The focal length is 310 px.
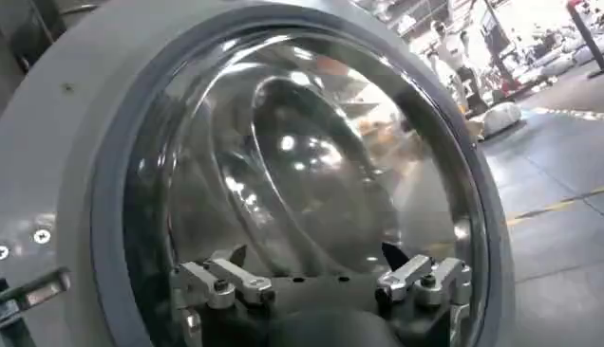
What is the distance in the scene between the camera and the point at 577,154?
1.793 meters

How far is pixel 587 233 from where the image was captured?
1.042 metres

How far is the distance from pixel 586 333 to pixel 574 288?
178 mm

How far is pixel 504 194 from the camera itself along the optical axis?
1785mm

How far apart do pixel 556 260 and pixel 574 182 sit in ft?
2.301

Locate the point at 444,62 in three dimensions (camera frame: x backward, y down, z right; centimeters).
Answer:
(-388.7, -138.6, 177.5)

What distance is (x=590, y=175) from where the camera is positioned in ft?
4.750

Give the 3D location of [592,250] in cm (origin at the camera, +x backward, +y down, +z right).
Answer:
(-95.1, 23.7, 89.0)

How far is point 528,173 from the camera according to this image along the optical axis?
6.292ft

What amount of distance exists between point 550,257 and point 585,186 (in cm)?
58.8

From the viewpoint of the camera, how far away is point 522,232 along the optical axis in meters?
1.266

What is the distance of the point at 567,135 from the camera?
226.4 cm

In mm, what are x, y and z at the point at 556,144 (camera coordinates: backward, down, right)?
(-2190, -204, 1791)

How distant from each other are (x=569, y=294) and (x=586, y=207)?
55.9 centimetres

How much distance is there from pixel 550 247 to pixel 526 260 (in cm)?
8.9

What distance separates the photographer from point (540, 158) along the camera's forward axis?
6.772 ft

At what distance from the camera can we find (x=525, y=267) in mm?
1043

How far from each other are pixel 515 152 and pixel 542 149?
0.329 m
